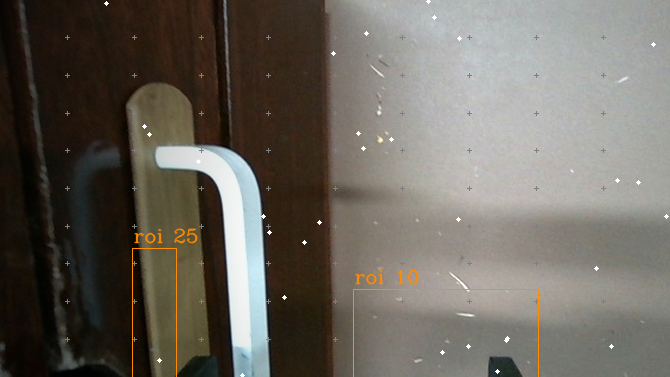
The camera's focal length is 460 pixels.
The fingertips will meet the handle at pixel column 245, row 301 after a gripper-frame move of 3.6 cm left, 2.9 cm up and 0.9 cm back.
